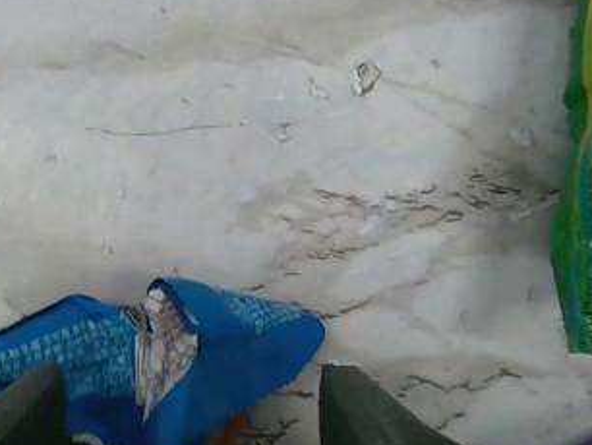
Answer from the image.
Along the viewing direction, how far away is the surface at (x=24, y=29)? Answer in a sentence.
Answer:
The distance between the lens and the surface at (x=24, y=29) is 0.18 m.
Would the surface at (x=12, y=356) be more than 0.07 m from the camera in this shot?
Answer:
yes
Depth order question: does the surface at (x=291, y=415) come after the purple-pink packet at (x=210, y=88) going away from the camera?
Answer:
I can't tell, because I don't see any purple-pink packet.
